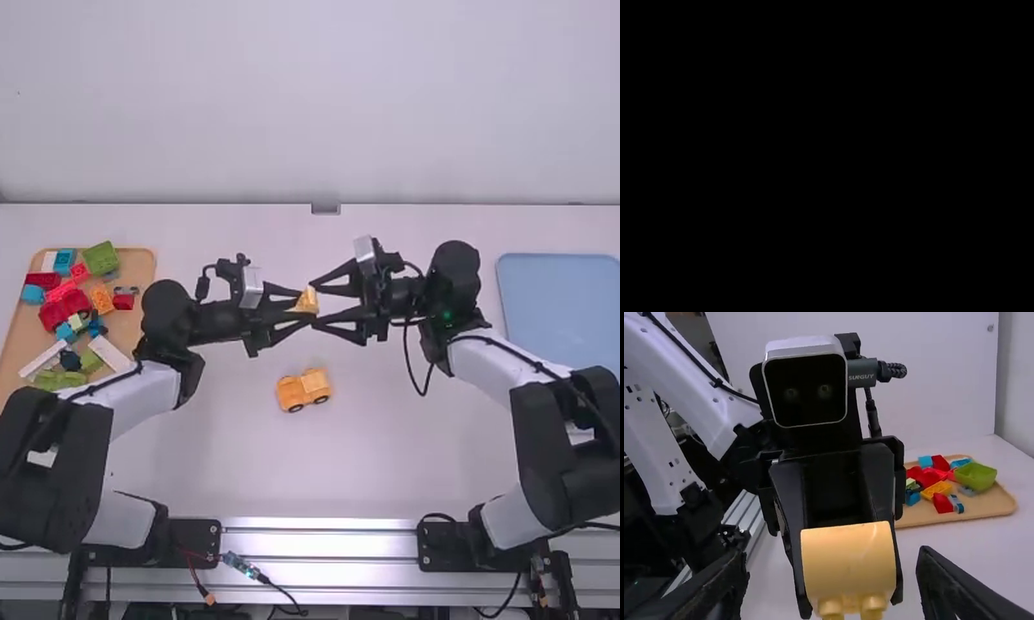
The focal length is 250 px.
Report fingertip-to-yellow block at pixel (848, 558) range.
Answer: 0.3 inches.
